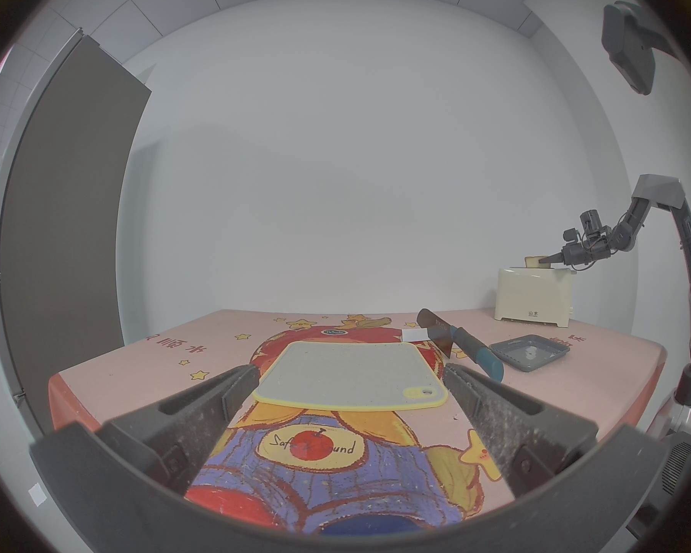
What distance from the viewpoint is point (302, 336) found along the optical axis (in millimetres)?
450

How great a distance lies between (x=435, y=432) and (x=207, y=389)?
0.21m

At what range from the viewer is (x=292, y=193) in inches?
25.32

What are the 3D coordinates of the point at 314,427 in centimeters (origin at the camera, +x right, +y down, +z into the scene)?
(-3.2, 16.0, 18.0)

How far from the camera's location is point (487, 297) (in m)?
0.67

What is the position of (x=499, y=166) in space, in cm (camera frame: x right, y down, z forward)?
(64.5, -45.4, 63.7)

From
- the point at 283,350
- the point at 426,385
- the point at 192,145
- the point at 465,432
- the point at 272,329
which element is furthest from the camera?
the point at 192,145

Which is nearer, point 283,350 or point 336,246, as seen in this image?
point 283,350

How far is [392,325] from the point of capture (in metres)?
0.53

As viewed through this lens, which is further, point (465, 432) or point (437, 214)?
point (437, 214)

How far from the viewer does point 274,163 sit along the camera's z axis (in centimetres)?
63.6

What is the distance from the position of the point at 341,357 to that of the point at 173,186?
3.115 feet

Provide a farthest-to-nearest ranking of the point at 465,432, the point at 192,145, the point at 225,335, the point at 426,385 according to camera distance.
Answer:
the point at 192,145 > the point at 225,335 > the point at 426,385 > the point at 465,432

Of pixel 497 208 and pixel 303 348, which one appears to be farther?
pixel 497 208

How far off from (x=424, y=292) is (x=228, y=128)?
1014 mm

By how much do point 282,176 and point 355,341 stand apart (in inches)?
23.33

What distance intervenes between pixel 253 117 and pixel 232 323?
0.79 metres

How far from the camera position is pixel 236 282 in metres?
0.66

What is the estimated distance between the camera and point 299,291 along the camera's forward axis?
661 mm

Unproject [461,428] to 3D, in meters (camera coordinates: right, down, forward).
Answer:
(0.121, 0.160, 0.161)

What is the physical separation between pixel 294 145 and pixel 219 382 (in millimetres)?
781

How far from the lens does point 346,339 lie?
0.44m

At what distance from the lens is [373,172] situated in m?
0.64
